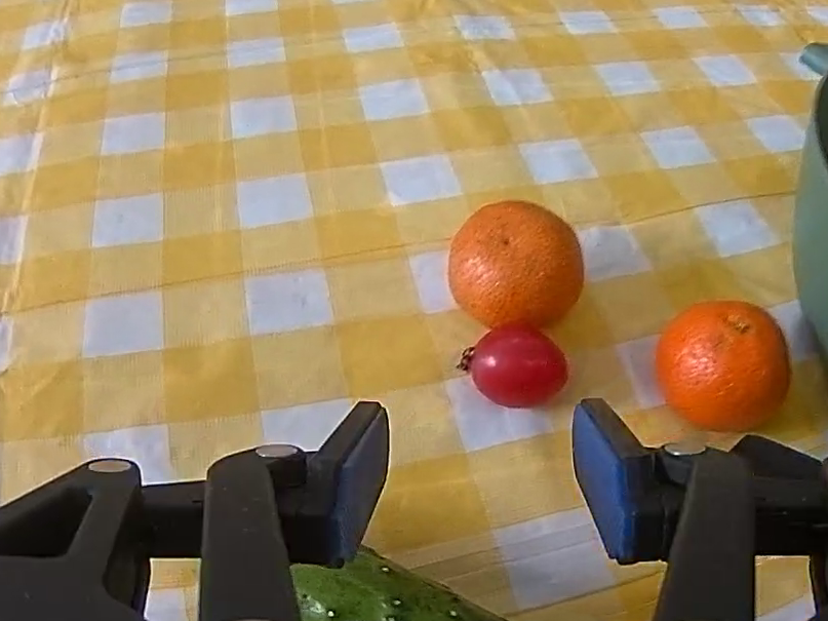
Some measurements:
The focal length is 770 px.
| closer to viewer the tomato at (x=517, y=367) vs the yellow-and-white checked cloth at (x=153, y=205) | The tomato |
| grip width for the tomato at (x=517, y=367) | 3 centimetres |
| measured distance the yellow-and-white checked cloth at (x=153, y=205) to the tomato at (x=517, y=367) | 17 centimetres |
